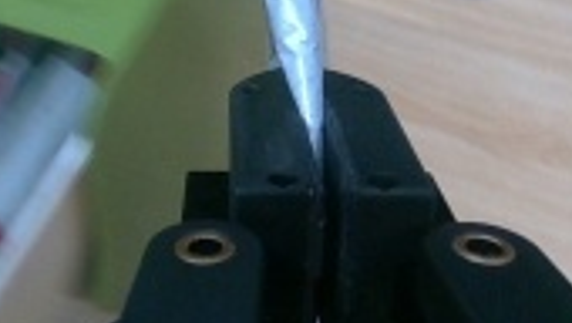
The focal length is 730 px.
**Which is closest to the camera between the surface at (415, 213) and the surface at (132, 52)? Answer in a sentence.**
It's the surface at (415, 213).

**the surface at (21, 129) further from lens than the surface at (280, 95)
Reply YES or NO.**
YES.

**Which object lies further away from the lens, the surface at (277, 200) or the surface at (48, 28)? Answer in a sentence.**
The more distant is the surface at (48, 28).

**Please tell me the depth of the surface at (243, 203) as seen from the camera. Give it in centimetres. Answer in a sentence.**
It's roughly 7.9 centimetres from the lens.

